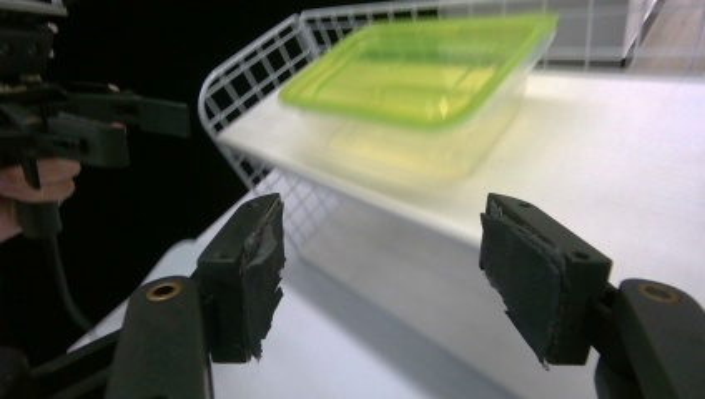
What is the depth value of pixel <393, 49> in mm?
~272 millimetres
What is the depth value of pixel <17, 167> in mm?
~248 millimetres
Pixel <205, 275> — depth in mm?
~71 millimetres
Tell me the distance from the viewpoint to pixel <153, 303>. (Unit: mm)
~65 millimetres
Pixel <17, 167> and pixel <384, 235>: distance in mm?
~343 millimetres
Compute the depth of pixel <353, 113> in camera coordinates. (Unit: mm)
~200 millimetres
